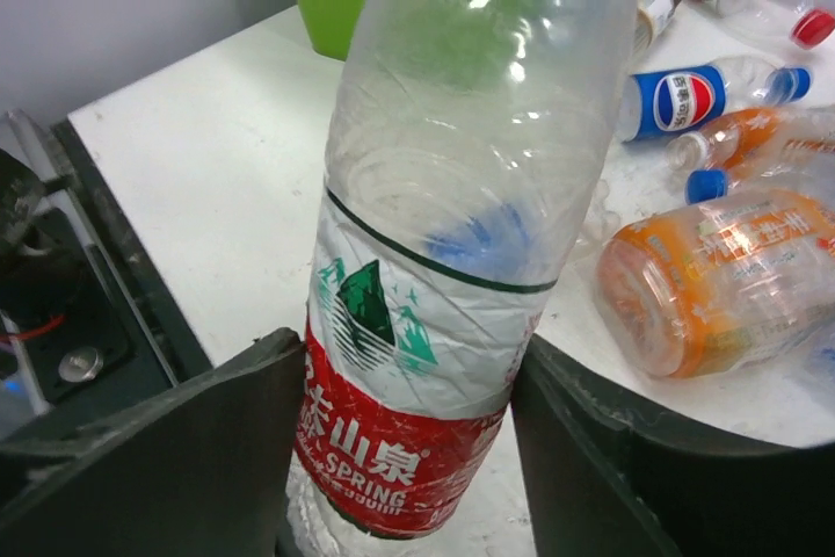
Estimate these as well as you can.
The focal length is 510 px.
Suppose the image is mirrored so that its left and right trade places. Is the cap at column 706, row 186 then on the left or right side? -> left
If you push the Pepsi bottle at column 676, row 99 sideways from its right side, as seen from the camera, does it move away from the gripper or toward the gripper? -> toward the gripper
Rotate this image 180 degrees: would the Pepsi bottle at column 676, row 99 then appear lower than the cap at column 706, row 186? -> yes
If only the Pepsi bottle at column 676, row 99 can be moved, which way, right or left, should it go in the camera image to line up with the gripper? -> left
